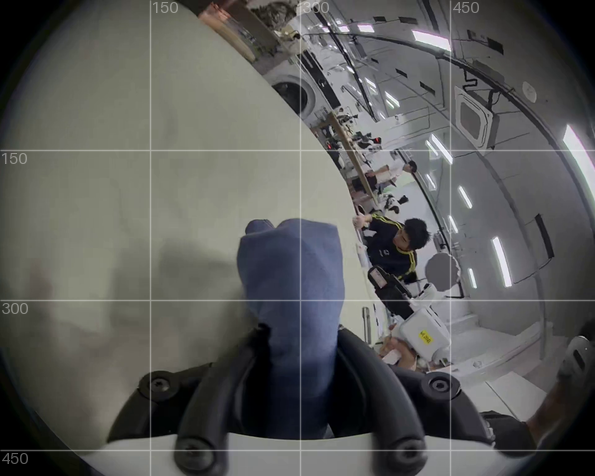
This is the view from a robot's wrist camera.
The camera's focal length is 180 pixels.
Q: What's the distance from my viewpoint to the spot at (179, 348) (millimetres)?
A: roughly 124 mm
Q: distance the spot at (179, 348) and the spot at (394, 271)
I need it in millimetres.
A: roughly 1436 mm
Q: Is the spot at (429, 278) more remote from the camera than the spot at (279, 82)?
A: yes
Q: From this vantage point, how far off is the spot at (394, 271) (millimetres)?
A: roughly 1250 mm
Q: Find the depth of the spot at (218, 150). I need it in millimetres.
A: roughly 242 mm
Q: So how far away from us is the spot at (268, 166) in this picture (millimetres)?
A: roughly 369 mm
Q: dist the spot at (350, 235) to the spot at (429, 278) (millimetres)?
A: roughly 3585 mm
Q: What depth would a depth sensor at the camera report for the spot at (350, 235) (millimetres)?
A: roughly 859 mm
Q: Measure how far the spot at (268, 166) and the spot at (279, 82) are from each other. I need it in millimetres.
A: roughly 1189 mm
